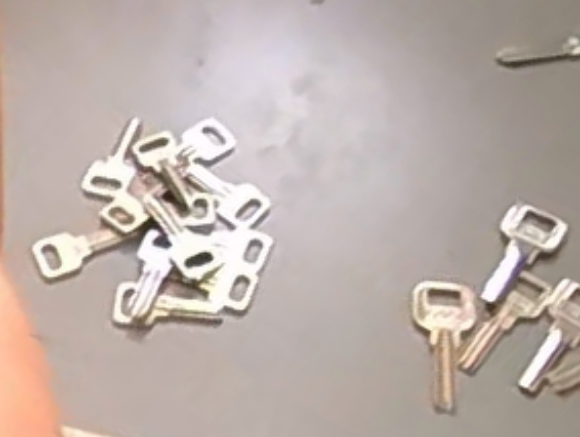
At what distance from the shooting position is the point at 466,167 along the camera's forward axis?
0.512 meters

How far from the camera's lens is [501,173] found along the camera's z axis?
0.511 meters

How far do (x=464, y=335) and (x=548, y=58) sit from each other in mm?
147

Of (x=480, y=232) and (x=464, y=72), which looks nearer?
(x=480, y=232)

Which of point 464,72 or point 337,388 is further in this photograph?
point 464,72

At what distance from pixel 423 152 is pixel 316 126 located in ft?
0.150

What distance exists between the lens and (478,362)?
17.89 inches

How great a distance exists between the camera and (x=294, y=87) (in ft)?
1.743

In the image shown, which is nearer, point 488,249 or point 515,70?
point 488,249

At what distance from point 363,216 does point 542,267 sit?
0.235ft

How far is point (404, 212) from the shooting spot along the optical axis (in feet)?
1.631

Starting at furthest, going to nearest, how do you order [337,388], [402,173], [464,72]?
[464,72]
[402,173]
[337,388]

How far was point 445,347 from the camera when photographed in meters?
0.457

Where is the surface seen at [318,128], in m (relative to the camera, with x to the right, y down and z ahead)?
(0.012, -0.038, 0.518)

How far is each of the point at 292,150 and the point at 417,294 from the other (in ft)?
0.285

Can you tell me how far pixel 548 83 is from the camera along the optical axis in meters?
0.546

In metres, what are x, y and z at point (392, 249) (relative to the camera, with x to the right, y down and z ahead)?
(0.040, 0.012, 0.487)

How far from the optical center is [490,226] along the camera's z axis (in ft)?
1.610

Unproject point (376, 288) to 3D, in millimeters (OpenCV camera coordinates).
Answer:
(33, 27, 477)

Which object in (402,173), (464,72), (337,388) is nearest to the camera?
(337,388)

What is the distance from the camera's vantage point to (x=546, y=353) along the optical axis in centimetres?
45.7

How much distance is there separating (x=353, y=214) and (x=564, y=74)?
0.400ft

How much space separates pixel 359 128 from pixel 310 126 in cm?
2.1
